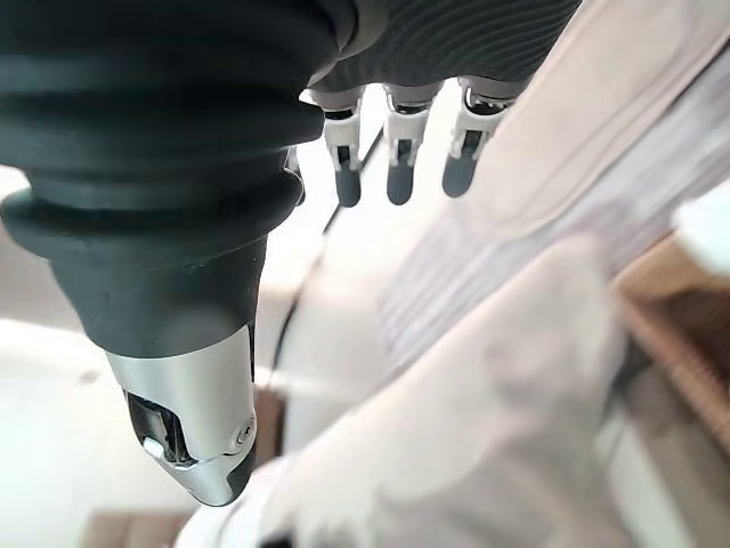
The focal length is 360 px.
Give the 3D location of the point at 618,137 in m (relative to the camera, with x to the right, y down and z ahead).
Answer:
(0.558, -0.316, 0.752)

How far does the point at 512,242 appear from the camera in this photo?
0.907 metres

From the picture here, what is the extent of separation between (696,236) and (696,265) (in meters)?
0.072

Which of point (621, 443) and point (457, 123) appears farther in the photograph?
point (621, 443)

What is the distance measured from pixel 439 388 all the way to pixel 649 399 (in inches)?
8.65

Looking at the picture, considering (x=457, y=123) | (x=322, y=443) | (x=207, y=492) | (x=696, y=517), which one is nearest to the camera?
(x=207, y=492)

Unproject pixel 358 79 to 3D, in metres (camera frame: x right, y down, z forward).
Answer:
(0.003, -0.057, 0.099)

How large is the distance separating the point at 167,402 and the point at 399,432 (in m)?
0.404

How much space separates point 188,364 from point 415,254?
124.2 cm

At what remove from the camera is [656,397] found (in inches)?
15.30

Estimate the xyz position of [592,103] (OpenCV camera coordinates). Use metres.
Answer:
(0.559, -0.430, 0.836)

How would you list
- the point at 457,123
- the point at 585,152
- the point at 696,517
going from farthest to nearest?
the point at 585,152, the point at 696,517, the point at 457,123

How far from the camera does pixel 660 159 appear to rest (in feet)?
2.185

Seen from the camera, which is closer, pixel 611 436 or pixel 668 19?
pixel 611 436

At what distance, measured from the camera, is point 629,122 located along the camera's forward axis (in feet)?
2.434

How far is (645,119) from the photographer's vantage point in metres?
0.715

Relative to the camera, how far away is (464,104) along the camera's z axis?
0.129m

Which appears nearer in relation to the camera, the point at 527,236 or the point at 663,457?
the point at 663,457

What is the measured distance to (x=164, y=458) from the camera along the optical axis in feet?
0.242

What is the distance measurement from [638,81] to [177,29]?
102.6 cm

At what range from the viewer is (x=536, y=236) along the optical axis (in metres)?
0.851

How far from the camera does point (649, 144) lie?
692mm

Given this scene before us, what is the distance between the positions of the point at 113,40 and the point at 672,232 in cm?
53.7
